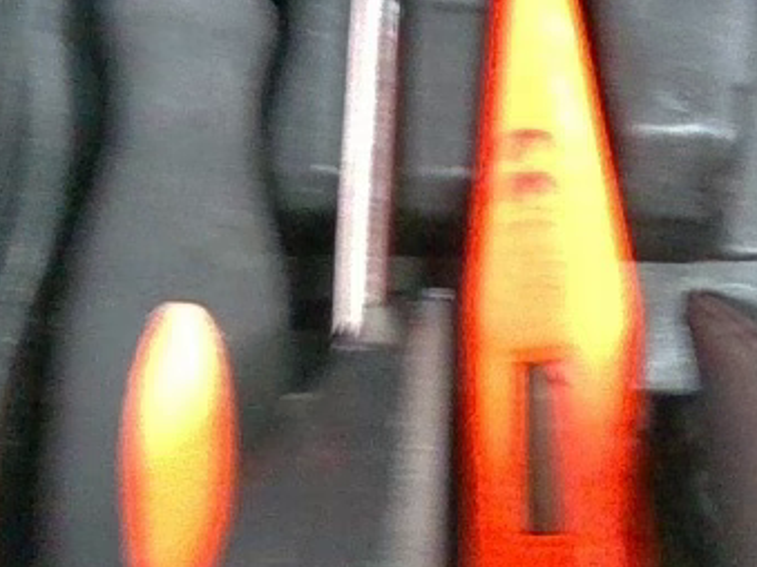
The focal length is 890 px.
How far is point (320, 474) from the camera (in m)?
0.06
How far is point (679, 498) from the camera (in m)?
0.09
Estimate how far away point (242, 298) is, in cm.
8.7
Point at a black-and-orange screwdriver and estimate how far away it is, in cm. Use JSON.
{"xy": [168, 362], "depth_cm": 8.2}
